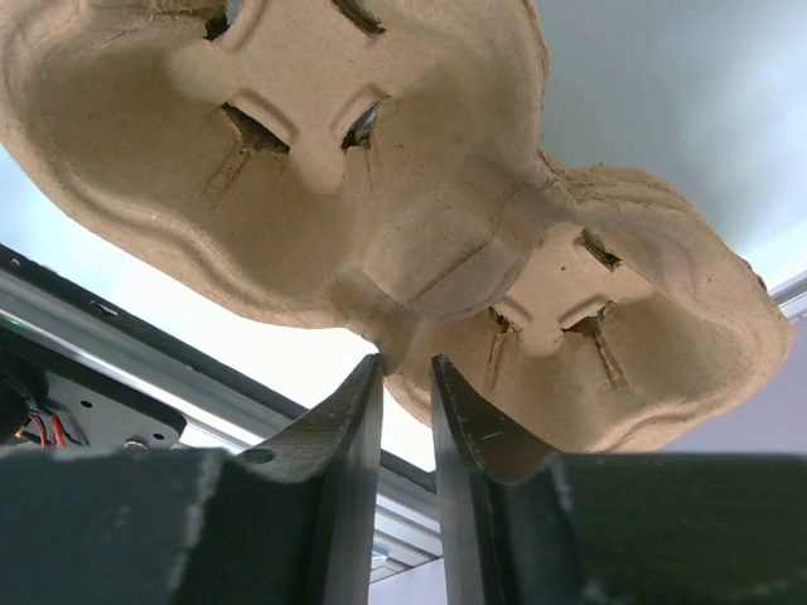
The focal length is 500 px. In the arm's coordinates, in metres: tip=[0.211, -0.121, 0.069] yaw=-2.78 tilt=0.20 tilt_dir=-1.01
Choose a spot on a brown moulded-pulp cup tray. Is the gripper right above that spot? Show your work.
Brown moulded-pulp cup tray: at (378, 189)
Where the gripper would land: (405, 361)
Error right in the image ~ -0.006 m
Error up in the image ~ 0.052 m
Image right, in the arm's axes = (cos(yaw), sin(yaw)) = (cos(-2.78), sin(-2.78)) = (-0.935, -0.354)
Image up, in the arm's axes = (-sin(yaw), cos(yaw)) = (0.354, -0.935)
Move = error right * image right + error up * image up = -0.006 * (-0.935, -0.354) + 0.052 * (0.354, -0.935) = (0.024, -0.046) m
Goal = tip + move = (0.211, -0.121) + (0.024, -0.046) = (0.235, -0.167) m
Distance to move = sqrt(0.024**2 + (-0.046)**2) = 0.052 m
Lined up (within 0.02 m)? 0.052 >= 0.02, so no
